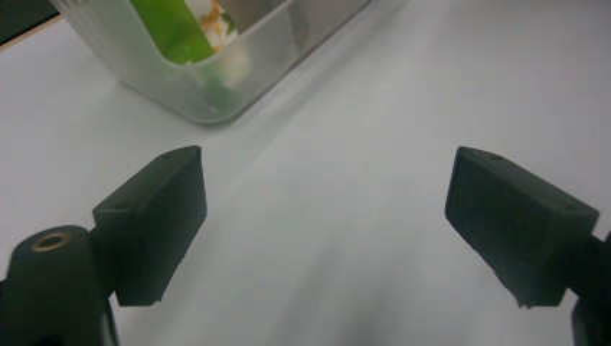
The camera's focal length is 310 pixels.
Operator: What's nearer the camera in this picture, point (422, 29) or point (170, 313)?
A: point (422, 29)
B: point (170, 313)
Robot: B
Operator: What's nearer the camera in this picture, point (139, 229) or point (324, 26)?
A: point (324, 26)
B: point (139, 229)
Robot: B
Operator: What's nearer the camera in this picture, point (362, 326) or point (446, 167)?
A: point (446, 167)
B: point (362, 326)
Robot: B
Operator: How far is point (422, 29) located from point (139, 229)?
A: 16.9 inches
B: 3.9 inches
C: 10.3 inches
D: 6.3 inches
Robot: C
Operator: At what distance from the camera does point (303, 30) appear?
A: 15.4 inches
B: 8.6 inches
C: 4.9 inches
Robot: B
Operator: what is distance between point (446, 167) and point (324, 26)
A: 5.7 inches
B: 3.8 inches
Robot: A
